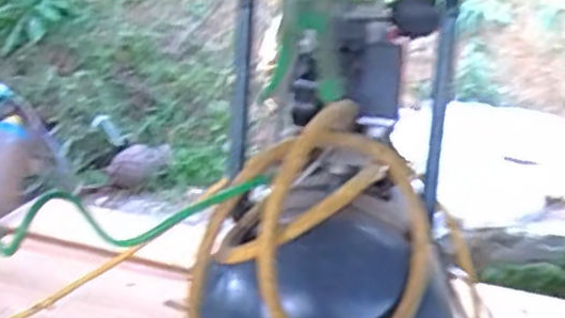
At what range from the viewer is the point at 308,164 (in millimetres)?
777

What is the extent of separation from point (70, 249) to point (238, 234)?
0.83 m

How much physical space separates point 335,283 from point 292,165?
0.19 metres

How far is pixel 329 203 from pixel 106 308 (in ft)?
2.97

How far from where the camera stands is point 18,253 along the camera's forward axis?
1.45 meters

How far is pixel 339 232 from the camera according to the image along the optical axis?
711 mm

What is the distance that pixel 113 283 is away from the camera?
1.40 meters

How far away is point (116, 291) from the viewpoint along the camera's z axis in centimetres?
140.9

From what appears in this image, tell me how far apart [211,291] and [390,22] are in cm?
40.3

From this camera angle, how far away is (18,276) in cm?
145.3

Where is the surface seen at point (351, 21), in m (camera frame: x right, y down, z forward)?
(0.082, -0.165, 0.868)

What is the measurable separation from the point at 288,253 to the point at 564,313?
3.245ft

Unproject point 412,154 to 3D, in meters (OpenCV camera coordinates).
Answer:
(0.520, -0.017, 2.914)

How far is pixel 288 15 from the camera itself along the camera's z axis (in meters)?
0.64

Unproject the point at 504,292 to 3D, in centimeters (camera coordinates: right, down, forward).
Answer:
(45.8, 27.9, 149.2)

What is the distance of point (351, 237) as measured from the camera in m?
0.71

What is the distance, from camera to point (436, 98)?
0.71 m
